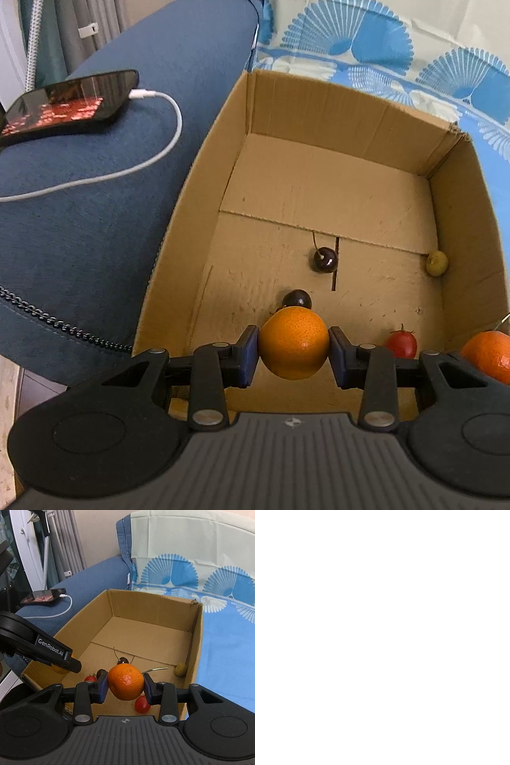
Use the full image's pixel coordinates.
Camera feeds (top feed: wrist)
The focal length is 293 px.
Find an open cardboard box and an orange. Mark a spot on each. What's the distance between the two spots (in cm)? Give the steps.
Open cardboard box: at (472, 219), depth ≈ 27.7 cm
Orange: at (293, 342), depth ≈ 12.4 cm
Difference across the image ≈ 21.1 cm
Depth difference = 27.7 - 12.4 = 15.3 cm
Straight-line distance = sqrt(difference across the image^2 + depth difference^2) = sqrt(21.1^2 + 15.3^2) = 26.1 cm
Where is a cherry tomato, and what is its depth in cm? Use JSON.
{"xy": [401, 343], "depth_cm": 25.3}
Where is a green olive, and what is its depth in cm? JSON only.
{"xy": [437, 263], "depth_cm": 30.2}
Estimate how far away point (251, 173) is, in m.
0.33
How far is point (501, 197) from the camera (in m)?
0.44
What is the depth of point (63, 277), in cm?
15.0
